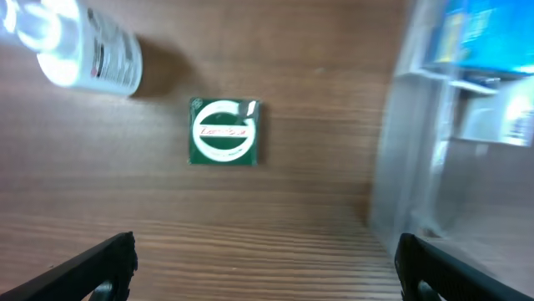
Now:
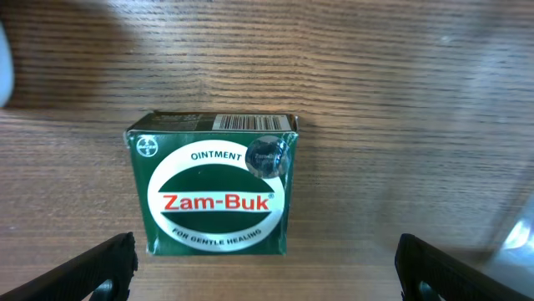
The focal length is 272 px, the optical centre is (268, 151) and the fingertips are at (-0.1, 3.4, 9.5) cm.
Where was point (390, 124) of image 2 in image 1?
[303, 106]
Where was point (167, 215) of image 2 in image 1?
[201, 137]
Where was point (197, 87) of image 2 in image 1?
[216, 88]
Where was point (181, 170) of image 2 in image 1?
[210, 114]
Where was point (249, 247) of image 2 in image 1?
[237, 159]
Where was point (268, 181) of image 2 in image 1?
[246, 120]
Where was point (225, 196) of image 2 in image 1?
[227, 127]
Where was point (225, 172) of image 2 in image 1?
[228, 116]
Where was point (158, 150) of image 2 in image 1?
[202, 104]
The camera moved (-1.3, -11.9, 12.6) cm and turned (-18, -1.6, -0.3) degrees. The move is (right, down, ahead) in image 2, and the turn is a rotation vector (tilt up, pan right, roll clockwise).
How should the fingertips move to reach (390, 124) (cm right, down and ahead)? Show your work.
Match in image 1: (303, 106)
Lens distortion: small
With the camera's turn undone = (303, 106) rotated by (18, 1.6, 0.3) degrees = (316, 10)
Disparity in y = 10 - 124 = -114 px
Pixels from centre = 10 - 151 = -141 px
Depth = (focal length * move down - pixels from centre * move ahead) / disparity = (272 * (-11.9) - (-141) * 12.6) / (-114) = (-3236.8 - (-1776.6)) / (-114) = -1460.2 / (-114) = 12.8 cm
Right of the camera = (x - centre x) * depth / focal length = (390 - 268) * 12.8 / 272 = 5.7 cm
Down from the camera = (y - centre y) * depth / focal length = (124 - 151) * 12.8 / 272 = -1.3 cm
From the fingertips = (right, down, depth) - fingertips = (5.7, -1.3, 12.8) - (-0.1, 3.4, 9.5) = (5.8, -4.7, 3.3) cm
Is that point where the fingertips would close? no
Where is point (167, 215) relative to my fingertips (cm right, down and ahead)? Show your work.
Match in image 1: (201, 137)
Lens distortion: small
With the camera's turn undone = (201, 137) rotated by (18, 1.6, 0.3) degrees = (205, 47)
Disparity in y = 47 - 215 = -168 px
Pixels from centre = 47 - 151 = -104 px
Depth = (focal length * move down - pixels from centre * move ahead) / disparity = (272 * (-11.9) - (-104) * 12.6) / (-168) = (-3236.8 - (-1310.4)) / (-168) = -1926.4 / (-168) = 11.5 cm
Right of the camera = (x - centre x) * depth / focal length = (167 - 268) * 11.5 / 272 = -4.3 cm
Down from the camera = (y - centre y) * depth / focal length = (215 - 151) * 11.5 / 272 = 2.7 cm
From the fingertips = (right, down, depth) - fingertips = (-4.3, 2.7, 11.5) - (-0.1, 3.4, 9.5) = (-4.2, -0.7, 2.0) cm
Is that point where the fingertips would close? no
